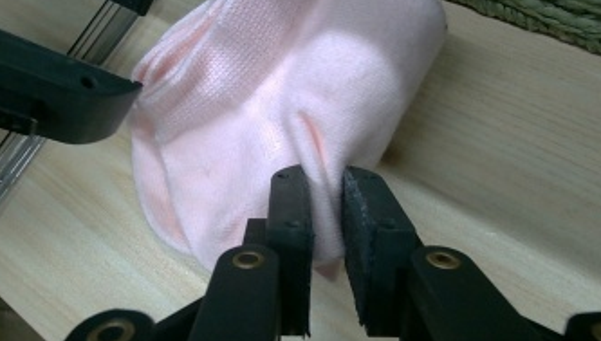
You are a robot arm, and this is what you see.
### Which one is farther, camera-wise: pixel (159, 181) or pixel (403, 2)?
pixel (159, 181)

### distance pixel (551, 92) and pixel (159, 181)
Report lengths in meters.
around 0.123 m

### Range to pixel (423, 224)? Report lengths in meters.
around 0.123 m

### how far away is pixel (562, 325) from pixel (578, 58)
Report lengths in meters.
around 0.080 m

